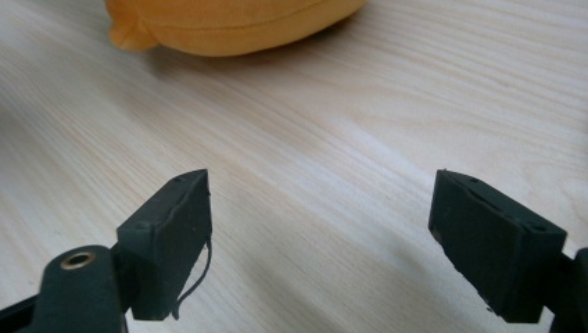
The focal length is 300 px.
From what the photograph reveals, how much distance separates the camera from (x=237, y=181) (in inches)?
5.43

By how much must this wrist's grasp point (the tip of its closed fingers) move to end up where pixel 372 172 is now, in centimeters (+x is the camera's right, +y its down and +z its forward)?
(2.6, -0.4, 2.0)

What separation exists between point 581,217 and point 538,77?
0.074 m

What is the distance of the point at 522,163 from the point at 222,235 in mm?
130

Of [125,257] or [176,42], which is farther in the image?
[176,42]

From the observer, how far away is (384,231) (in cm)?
11.9

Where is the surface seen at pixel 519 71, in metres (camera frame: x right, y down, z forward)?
(0.115, -0.048, 0.152)

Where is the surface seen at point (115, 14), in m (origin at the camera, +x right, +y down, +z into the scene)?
(-0.089, -0.076, 0.151)

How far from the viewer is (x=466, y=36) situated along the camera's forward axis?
0.554 ft

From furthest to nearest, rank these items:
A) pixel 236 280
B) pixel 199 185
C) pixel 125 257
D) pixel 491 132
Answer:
pixel 491 132, pixel 236 280, pixel 199 185, pixel 125 257

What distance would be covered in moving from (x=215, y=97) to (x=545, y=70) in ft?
0.561

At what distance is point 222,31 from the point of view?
13.9 cm

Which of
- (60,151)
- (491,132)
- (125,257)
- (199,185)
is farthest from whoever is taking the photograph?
(60,151)

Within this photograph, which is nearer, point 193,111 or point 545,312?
point 545,312

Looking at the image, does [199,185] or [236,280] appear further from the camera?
[236,280]

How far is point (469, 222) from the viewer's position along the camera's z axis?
7.5 centimetres

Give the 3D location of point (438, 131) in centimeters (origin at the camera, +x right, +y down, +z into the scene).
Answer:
(6.8, -1.6, 13.9)

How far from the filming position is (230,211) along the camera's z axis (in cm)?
13.1

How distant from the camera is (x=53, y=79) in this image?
193 mm

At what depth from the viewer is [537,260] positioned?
6.0 cm

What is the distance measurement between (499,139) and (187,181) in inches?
5.22

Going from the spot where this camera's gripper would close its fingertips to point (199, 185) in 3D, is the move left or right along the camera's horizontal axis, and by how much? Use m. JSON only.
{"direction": "left", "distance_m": 0.035}

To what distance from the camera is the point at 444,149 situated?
134mm

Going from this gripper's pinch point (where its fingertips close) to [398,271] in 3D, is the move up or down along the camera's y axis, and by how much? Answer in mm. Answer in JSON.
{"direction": "down", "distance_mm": 32}

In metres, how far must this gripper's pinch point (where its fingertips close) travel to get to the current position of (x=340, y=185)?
0.022

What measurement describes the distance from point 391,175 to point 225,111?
0.091 meters
